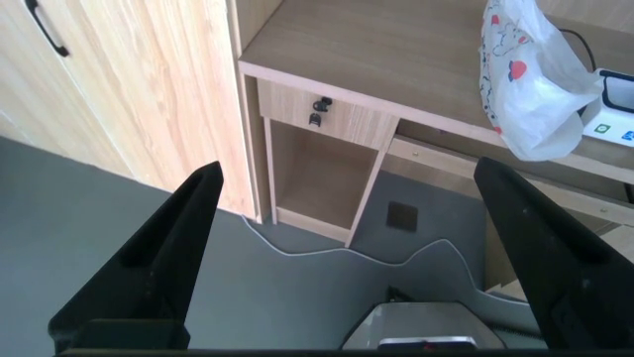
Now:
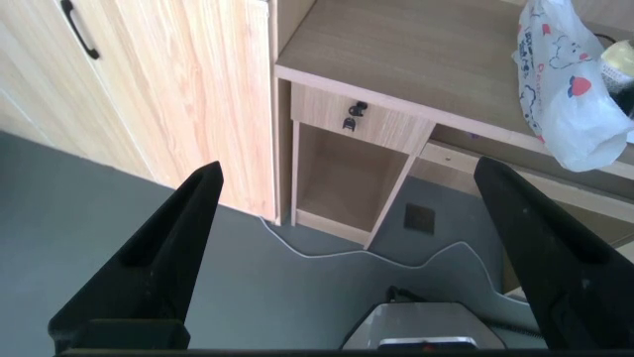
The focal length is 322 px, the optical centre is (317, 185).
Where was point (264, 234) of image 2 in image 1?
[246, 233]
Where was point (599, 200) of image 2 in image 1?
[565, 194]
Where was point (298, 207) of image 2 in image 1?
[278, 205]
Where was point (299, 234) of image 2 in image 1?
[281, 232]
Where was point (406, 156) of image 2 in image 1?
[376, 152]
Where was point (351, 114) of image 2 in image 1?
[315, 109]
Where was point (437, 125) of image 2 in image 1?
[401, 120]
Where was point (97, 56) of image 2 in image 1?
[66, 53]
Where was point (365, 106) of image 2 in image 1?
[329, 102]
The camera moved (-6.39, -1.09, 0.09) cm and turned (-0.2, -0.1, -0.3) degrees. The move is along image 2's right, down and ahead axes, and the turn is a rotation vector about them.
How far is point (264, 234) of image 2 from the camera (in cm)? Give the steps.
Match in image 1: (246, 233)
Lens distortion: small
Without the rotation = (246, 233) rotated by (0.2, 0.1, 0.3) degrees = (246, 231)
Shift in x = 246 - 264 = -18 px
Pixels from centre = 246 - 317 = -71 px
Depth = (focal length * move right - pixels from centre * move ahead) / shift = (322 * (-6.39) - (-71) * 0.09) / (-18) = (-2057.58 - (-6.39)) / (-18) = -2051.19 / (-18) = 114.0 cm
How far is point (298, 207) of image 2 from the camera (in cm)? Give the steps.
Match in image 1: (278, 205)
Lens distortion: small
Without the rotation = (278, 205) rotated by (0.2, 0.1, 0.3) degrees = (278, 204)
Shift in x = 278 - 298 = -20 px
Pixels from centre = 278 - 317 = -39 px
Depth = (focal length * move right - pixels from centre * move ahead) / shift = (322 * (-6.39) - (-39) * 0.09) / (-20) = (-2057.58 - (-3.51)) / (-20) = -2054.07 / (-20) = 102.7 cm
